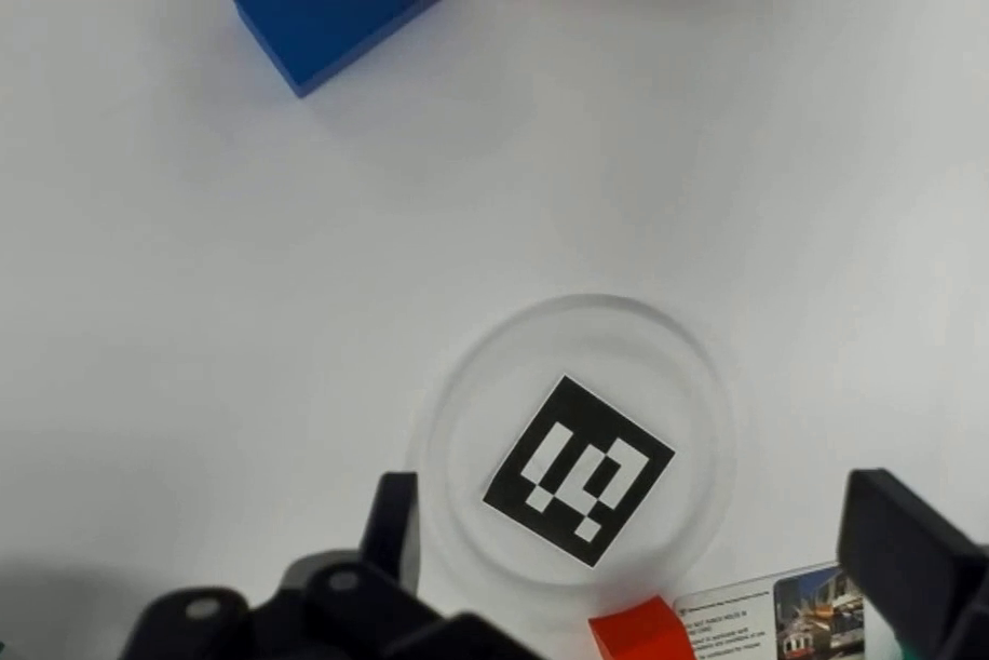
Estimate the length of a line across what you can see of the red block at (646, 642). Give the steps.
Real size ≈ 3.2 cm
Opposite edges: (602, 659), (685, 629)
Apparent size = √((685 - 602)² + (659 - 629)²) = 88 px
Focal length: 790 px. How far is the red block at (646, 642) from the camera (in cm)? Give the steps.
Distance = focal length × real size / apparent size = 790 × 3.2 / 88 = 28.7 cm
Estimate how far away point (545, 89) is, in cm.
26.7
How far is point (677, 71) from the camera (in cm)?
27.4
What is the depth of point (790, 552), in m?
0.325
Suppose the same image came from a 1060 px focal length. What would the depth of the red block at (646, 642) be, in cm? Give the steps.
Distance = focal length × real size / apparent size = 1060 × 3.2 / 88 = 38.5 cm
